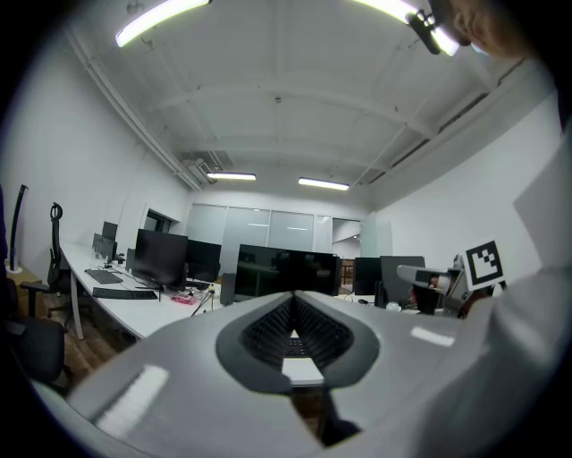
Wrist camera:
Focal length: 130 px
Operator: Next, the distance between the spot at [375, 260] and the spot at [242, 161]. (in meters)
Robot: 3.81 m.
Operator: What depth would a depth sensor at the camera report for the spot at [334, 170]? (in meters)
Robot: 3.22 m.
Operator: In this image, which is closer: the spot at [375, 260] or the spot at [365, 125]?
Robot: The spot at [375, 260].
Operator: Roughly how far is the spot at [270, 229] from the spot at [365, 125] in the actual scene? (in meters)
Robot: 3.08 m.
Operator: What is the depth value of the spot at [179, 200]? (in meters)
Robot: 3.05 m.
